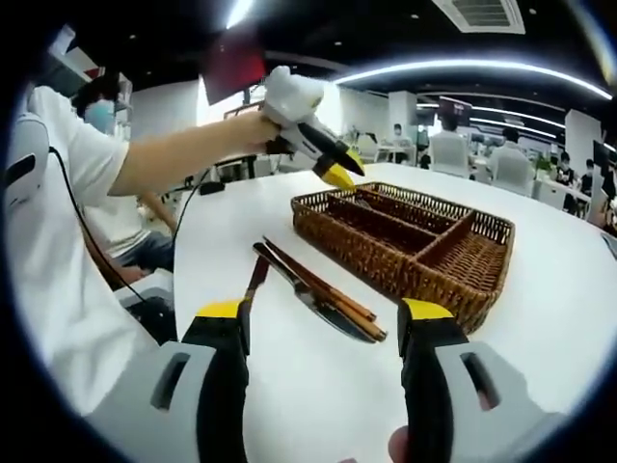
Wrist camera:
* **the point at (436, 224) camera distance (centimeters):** 29.6
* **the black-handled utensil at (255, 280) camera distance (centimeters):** 23.9
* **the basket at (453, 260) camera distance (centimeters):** 23.9
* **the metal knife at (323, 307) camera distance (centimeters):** 19.7
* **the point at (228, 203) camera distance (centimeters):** 54.0
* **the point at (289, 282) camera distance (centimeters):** 23.8
